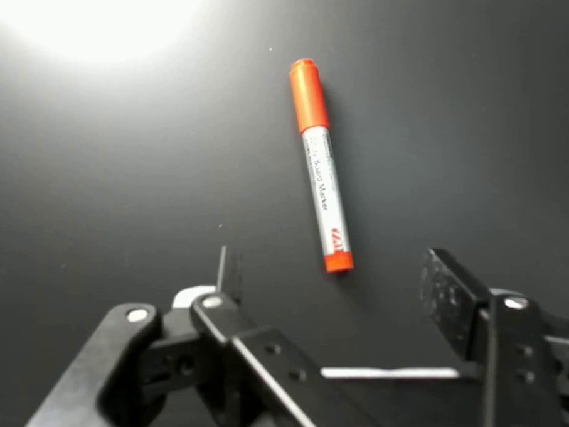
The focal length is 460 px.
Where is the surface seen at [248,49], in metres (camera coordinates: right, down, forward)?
(-0.026, -0.117, 0.330)

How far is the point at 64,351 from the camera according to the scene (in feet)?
0.96

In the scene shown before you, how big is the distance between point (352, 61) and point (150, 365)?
26.7 centimetres

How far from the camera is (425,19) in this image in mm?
324

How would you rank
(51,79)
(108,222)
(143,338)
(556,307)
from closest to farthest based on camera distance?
(143,338)
(556,307)
(108,222)
(51,79)

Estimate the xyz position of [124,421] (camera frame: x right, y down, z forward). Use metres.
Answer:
(-0.033, 0.043, 0.092)

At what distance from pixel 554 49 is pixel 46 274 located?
367 millimetres

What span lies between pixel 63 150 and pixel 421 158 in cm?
24.8

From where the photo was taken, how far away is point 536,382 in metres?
0.09

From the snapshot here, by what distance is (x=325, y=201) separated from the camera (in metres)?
0.28

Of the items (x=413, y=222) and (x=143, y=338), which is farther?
(x=413, y=222)

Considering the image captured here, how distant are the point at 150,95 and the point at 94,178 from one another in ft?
0.23

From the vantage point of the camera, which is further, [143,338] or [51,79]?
[51,79]

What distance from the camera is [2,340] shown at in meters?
0.30

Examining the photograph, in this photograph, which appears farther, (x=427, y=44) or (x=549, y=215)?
(x=427, y=44)

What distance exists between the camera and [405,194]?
0.30 metres

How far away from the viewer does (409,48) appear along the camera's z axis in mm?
320

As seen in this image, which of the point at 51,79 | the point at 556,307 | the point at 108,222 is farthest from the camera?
the point at 51,79

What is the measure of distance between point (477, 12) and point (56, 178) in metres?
0.31

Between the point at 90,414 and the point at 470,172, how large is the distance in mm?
273

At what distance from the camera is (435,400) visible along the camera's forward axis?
91 millimetres

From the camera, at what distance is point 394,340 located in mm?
280

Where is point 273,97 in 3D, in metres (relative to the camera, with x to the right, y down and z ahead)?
(-0.008, -0.080, 0.320)
